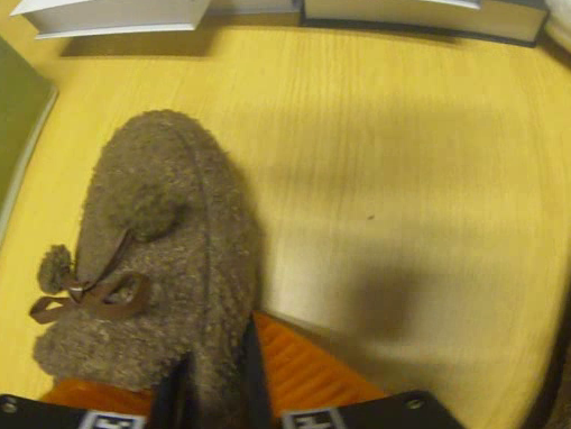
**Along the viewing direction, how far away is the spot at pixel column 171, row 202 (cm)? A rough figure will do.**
13 cm

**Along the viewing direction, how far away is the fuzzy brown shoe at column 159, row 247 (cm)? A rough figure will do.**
13 cm

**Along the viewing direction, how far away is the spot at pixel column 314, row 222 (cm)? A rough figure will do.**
18 cm

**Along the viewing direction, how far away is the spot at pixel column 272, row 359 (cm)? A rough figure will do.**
11 cm

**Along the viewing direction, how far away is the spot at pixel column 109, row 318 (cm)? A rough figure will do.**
11 cm

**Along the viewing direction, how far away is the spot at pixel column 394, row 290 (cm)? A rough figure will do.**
17 cm

